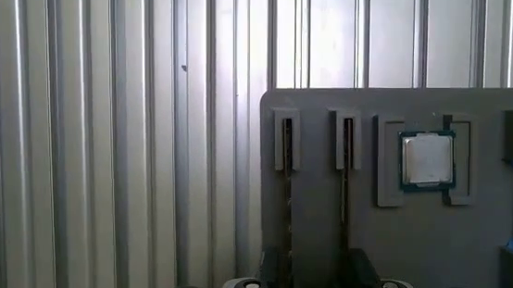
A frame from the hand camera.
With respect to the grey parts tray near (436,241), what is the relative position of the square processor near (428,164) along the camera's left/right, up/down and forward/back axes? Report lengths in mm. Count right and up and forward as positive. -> (-12, +52, -15)
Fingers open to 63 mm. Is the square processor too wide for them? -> no
